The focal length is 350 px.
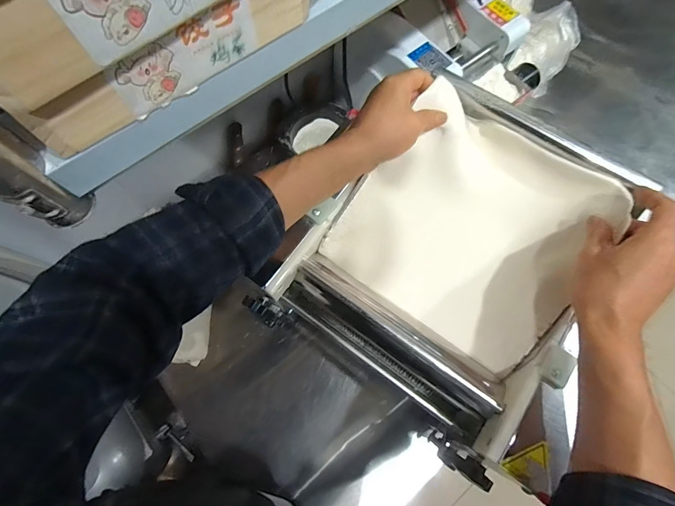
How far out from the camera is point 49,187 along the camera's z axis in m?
0.232

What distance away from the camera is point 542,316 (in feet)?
1.433

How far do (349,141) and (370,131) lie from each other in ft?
0.082

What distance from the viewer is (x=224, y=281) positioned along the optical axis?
356 mm

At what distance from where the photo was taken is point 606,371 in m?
0.315

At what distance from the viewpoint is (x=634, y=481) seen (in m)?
0.274

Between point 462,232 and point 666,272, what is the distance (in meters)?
0.209

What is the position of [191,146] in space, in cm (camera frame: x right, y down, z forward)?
(-31.7, -23.0, 76.2)

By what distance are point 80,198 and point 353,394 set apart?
61.1 centimetres

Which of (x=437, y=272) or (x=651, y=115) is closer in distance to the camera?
(x=437, y=272)

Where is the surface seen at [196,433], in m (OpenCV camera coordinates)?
(-0.275, 0.354, 0.688)

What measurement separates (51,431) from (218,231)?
0.184 m

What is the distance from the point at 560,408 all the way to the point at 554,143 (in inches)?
12.25

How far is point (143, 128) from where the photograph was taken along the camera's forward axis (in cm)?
24.5

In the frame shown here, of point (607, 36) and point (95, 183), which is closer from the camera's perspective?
point (95, 183)

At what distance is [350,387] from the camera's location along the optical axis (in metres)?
0.726

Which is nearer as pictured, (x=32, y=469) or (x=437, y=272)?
(x=32, y=469)

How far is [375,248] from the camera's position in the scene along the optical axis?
503 mm

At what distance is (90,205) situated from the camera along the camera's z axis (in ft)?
0.879

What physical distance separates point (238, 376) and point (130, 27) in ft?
2.225

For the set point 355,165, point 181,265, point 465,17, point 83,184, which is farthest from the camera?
point 465,17

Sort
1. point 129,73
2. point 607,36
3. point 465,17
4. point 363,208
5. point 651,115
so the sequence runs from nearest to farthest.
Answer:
point 129,73, point 363,208, point 465,17, point 651,115, point 607,36

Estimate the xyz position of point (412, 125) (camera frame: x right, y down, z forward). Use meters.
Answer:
(0.081, -0.138, 0.383)
